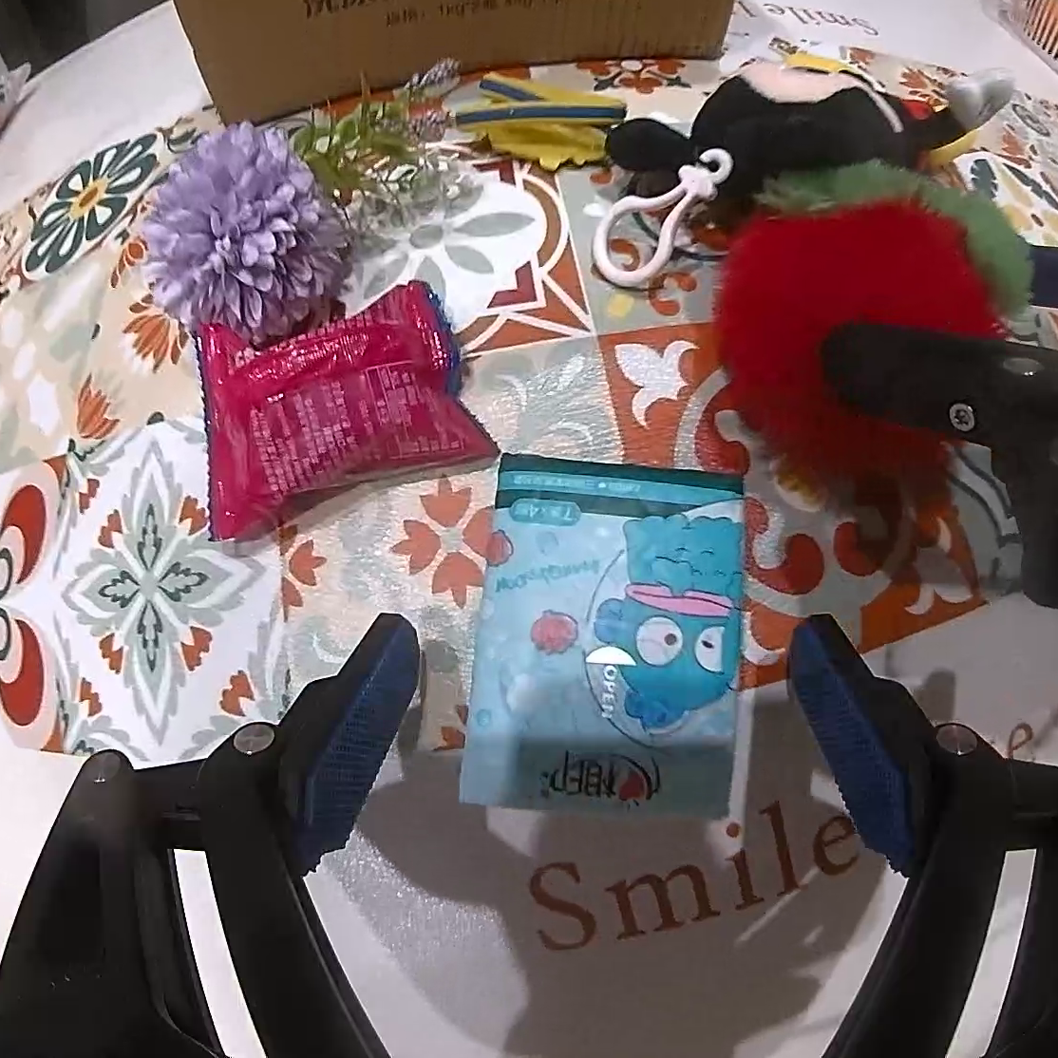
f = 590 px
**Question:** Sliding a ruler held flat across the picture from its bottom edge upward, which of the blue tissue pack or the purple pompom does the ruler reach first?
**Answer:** the blue tissue pack

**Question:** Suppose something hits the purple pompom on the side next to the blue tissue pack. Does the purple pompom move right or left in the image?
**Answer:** left

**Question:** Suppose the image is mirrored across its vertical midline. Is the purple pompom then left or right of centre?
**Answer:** right

